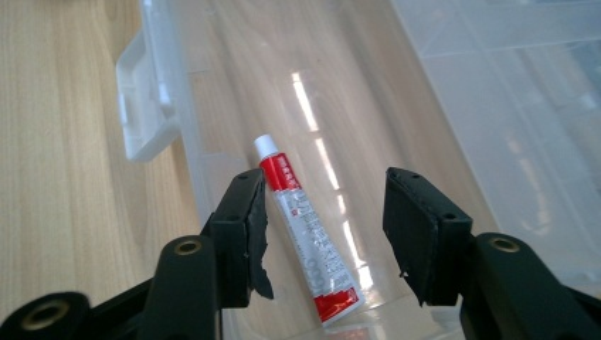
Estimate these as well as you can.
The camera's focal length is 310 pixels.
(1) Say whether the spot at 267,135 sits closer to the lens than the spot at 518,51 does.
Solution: yes
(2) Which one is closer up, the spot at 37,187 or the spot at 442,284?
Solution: Should be the spot at 442,284.
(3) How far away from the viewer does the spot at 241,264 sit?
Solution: I'd say 0.073 m.
